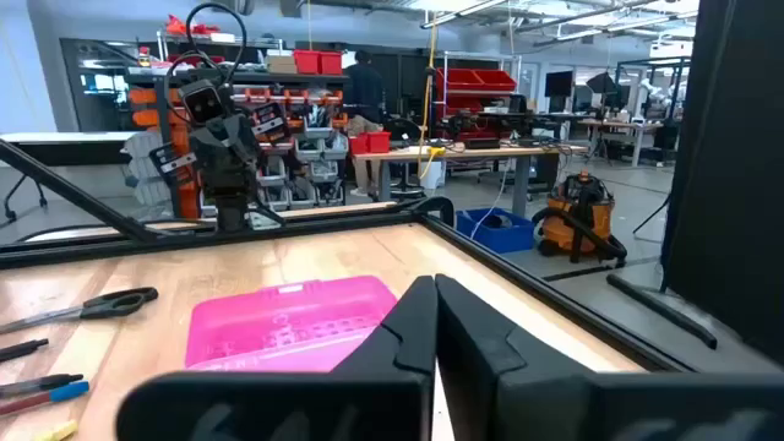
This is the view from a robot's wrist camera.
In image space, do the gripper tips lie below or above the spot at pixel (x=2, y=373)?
Above.

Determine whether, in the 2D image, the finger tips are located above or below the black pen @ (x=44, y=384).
Above.

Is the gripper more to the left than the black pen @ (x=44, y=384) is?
No.

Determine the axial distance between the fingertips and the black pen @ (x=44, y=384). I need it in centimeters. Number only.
17.8

